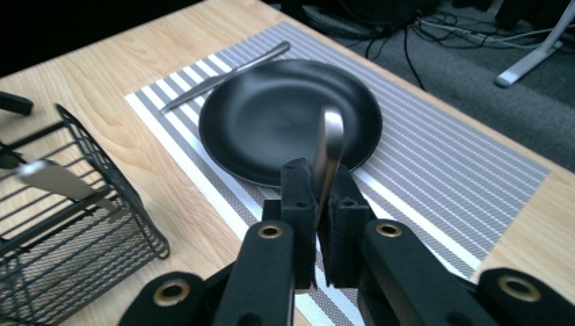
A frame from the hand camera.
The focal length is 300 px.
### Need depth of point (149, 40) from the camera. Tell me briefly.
The distance from the camera to point (149, 40) is 50.0 cm.

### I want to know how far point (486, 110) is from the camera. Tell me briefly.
Point (486, 110) has a depth from the camera of 128.2 cm.

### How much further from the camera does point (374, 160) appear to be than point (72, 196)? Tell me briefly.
The extra depth of point (374, 160) over point (72, 196) is 18.3 cm.

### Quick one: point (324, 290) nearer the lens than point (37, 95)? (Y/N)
Y

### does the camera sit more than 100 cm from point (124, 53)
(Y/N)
N

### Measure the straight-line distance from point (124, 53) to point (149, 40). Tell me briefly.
Straight-line distance, point (124, 53) to point (149, 40): 5.0 cm.

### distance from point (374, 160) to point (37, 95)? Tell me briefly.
Between point (374, 160) and point (37, 95), the distance is 47.7 cm.

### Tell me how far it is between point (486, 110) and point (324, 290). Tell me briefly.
The vector from point (486, 110) to point (324, 290) has a length of 136.9 cm.

